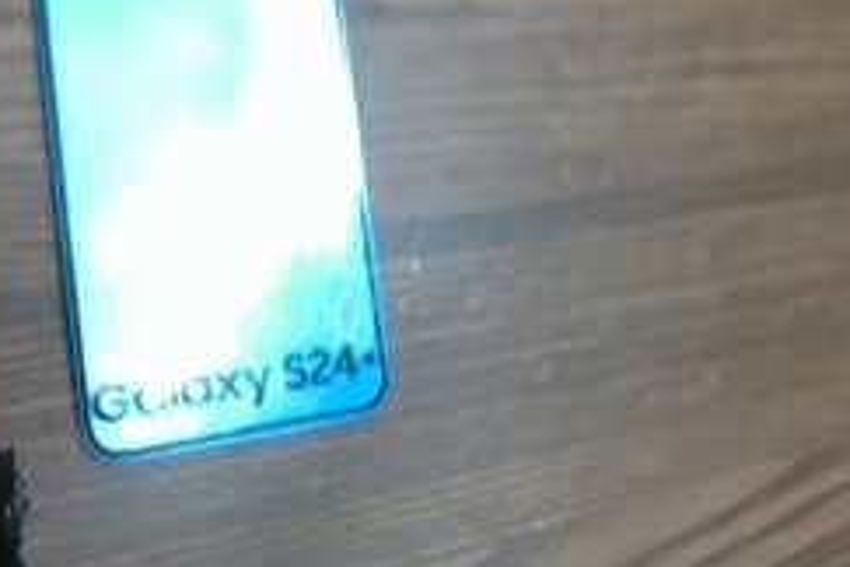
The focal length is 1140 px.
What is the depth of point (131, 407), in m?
0.276
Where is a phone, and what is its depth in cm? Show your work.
Position in the image: (225, 295)
Endpoints: (53, 149), (356, 117)
Size in pixels = sqrt((356 - 53)^2 + (149 - 117)^2) = 305 px
Actual size: about 7.5 cm
Depth = focal length * actual size / size in pixels = 1140 * 7.5 / 305 = 28.0 cm
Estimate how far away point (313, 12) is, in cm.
30.6
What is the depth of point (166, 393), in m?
0.279
